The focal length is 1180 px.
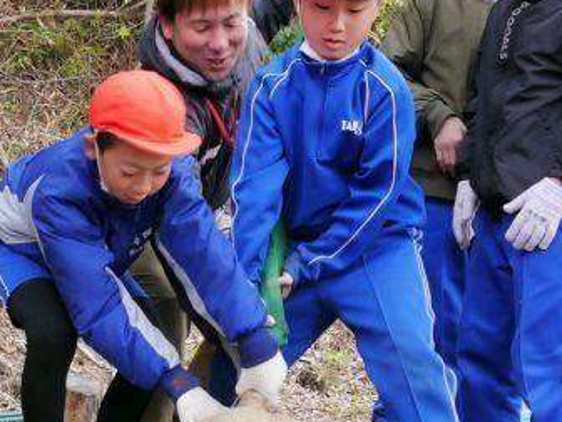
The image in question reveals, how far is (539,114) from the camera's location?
13.0 feet

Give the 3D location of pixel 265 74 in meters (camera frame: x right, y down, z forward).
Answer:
(-0.05, -0.45, 3.92)

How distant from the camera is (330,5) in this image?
12.5ft

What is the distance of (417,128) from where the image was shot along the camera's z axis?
175 inches

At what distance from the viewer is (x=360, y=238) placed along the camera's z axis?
382cm

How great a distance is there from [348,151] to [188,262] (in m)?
0.72

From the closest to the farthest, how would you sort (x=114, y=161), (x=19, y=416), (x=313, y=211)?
1. (x=114, y=161)
2. (x=313, y=211)
3. (x=19, y=416)

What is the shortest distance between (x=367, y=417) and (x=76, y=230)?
2.75 metres

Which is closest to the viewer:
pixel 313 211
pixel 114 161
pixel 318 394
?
pixel 114 161

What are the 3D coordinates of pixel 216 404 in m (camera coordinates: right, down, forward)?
(-0.19, 0.56, 3.42)

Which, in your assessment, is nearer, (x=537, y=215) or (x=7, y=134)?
(x=537, y=215)

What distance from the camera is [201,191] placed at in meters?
3.90

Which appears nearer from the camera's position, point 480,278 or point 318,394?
point 480,278

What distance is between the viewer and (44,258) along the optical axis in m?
3.50

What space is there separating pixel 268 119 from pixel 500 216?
2.82ft

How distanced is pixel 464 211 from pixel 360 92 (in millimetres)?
610

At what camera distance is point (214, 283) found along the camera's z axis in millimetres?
3475

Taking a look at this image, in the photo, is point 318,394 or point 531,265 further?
point 318,394

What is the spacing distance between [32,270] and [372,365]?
1124 mm

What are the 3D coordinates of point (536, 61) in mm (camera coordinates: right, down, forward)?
(841, -495, 3974)

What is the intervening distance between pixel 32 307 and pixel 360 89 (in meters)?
1.28

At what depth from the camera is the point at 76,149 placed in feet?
11.2

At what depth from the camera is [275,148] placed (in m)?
3.85
